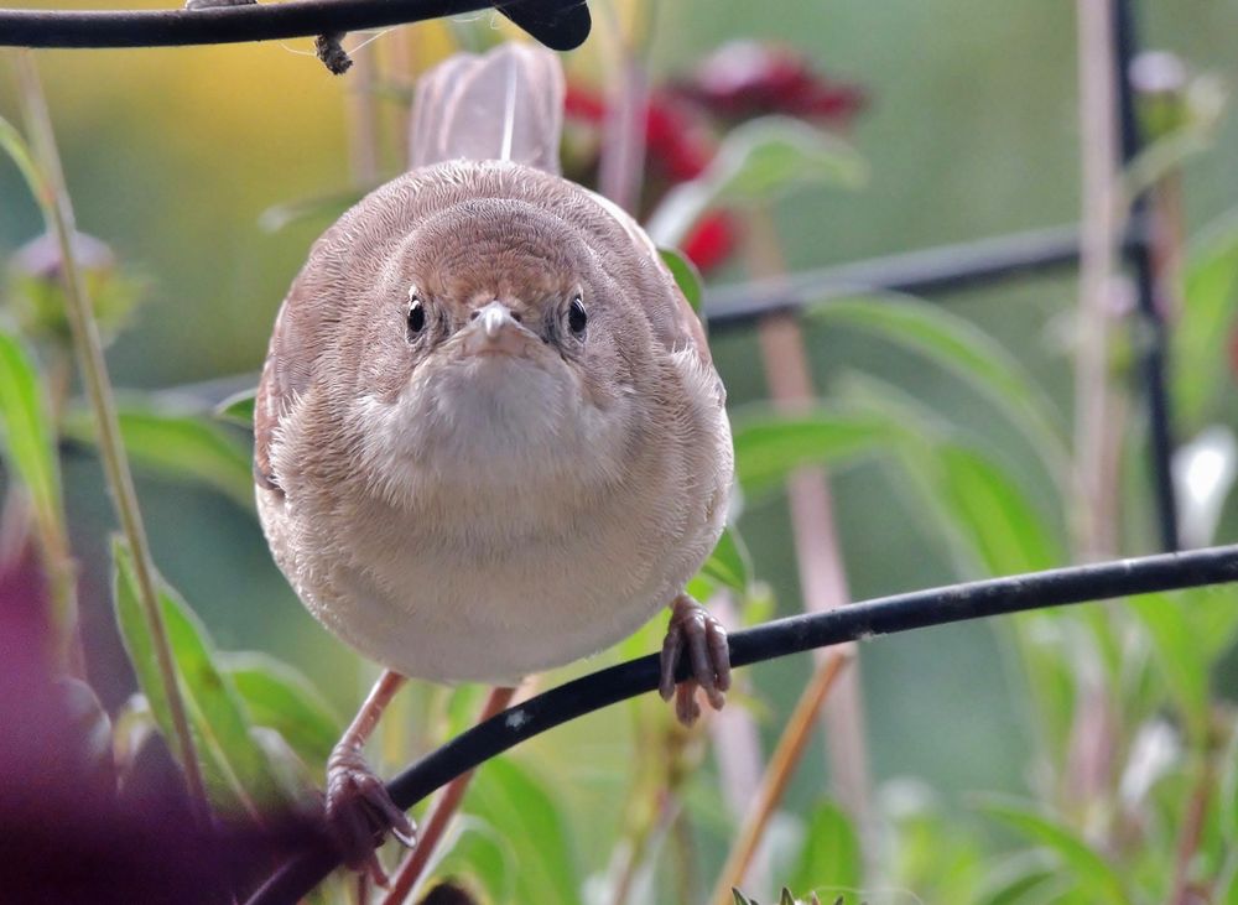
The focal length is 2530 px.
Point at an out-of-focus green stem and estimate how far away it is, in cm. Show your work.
Pixel: (103, 410)
Endpoints: (22, 51), (202, 818)
Apparent size = sqrt((202 - 22)^2 + (818 - 51)^2) = 788 px
Actual size: about 9.2 cm
Depth = focal length * actual size / apparent size = 2530 * 9.2 / 788 = 29.5 cm
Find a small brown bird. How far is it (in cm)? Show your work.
Pixel: (490, 422)
Endpoints: (410, 837), (497, 51)
Apparent size = sqrt((497 - 410)^2 + (837 - 51)^2) = 791 px
Actual size: about 10.2 cm
Depth = focal length * actual size / apparent size = 2530 * 10.2 / 791 = 32.6 cm
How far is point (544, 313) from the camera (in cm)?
32.5
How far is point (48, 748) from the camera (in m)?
0.24
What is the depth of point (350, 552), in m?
0.33
